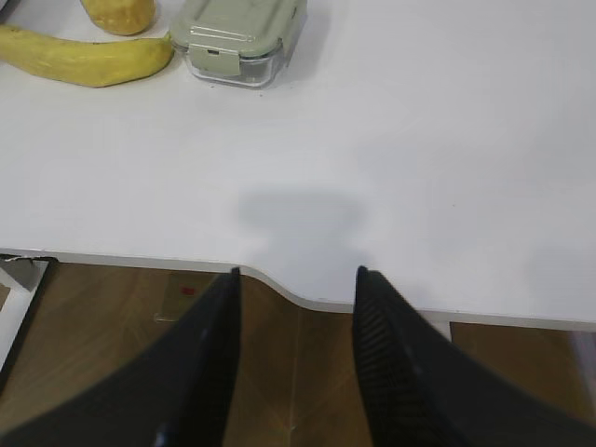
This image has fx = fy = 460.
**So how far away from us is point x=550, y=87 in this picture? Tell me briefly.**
Looks like 44.9 cm.

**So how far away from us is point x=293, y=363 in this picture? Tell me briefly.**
Looks like 114.0 cm.

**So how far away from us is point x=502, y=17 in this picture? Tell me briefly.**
Looks like 51.2 cm.

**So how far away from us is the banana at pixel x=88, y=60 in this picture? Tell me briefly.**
Looks like 42.0 cm.

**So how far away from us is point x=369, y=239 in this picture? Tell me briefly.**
Looks like 35.6 cm.

